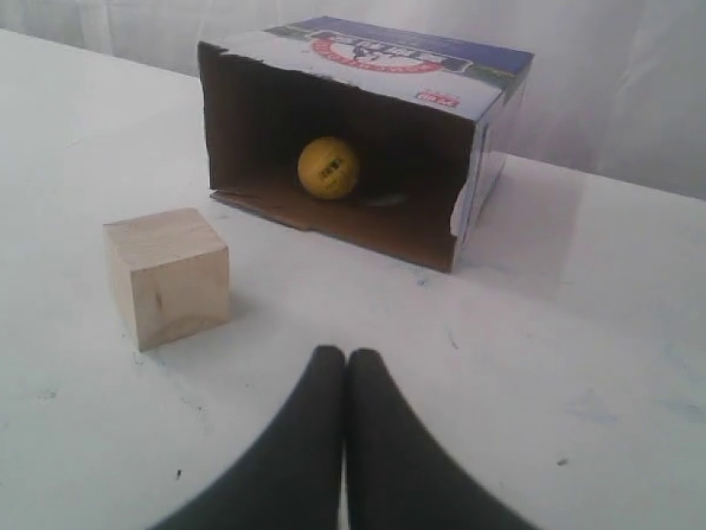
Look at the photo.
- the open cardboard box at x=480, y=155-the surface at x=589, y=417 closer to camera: the surface at x=589, y=417
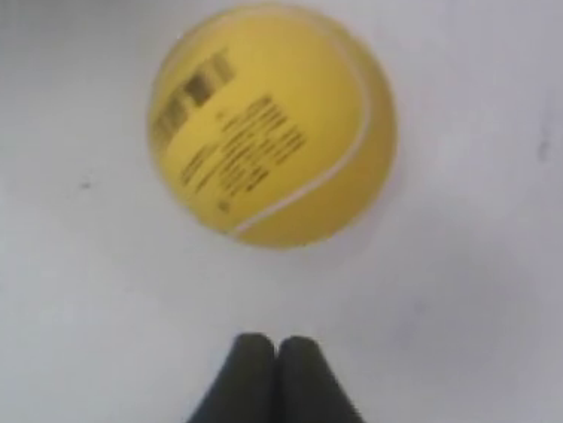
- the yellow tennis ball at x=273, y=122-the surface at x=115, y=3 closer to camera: the yellow tennis ball at x=273, y=122
